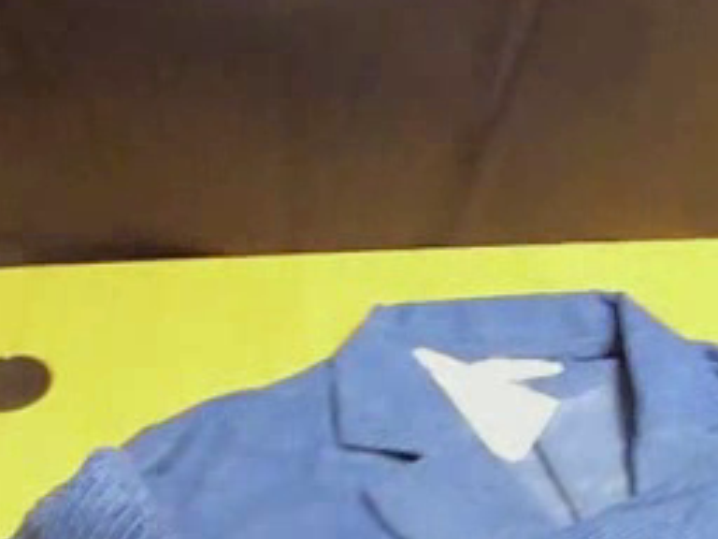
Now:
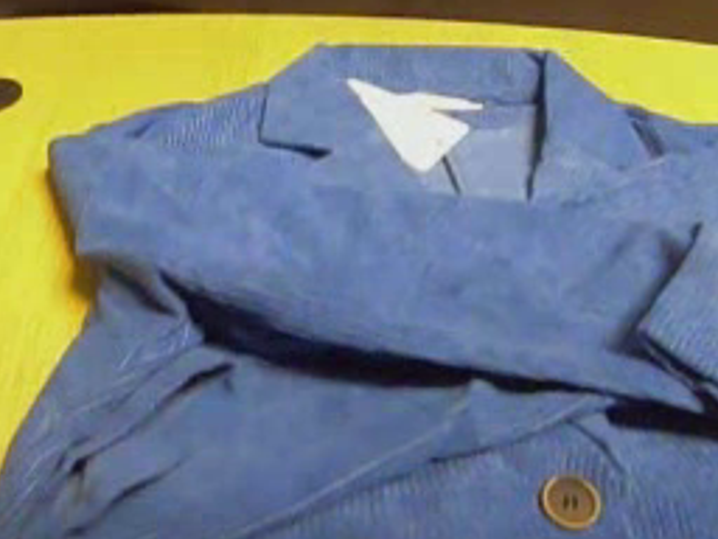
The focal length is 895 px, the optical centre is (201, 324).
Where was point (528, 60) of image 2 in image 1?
[601, 305]
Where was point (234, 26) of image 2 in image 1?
[270, 274]
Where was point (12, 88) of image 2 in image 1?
[40, 371]
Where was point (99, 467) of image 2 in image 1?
out of view
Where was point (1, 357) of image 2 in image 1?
out of view
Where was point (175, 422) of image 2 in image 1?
out of view
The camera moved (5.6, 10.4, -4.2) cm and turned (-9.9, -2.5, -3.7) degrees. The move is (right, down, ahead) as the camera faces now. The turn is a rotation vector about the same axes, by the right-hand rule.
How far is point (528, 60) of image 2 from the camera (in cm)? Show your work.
Same point in image 1: (601, 305)
Lens distortion: too large to triangulate
Depth ≈ 52.9 cm
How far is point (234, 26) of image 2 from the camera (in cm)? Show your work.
Same point in image 1: (270, 274)
Lens distortion: too large to triangulate
Depth ≈ 63.0 cm
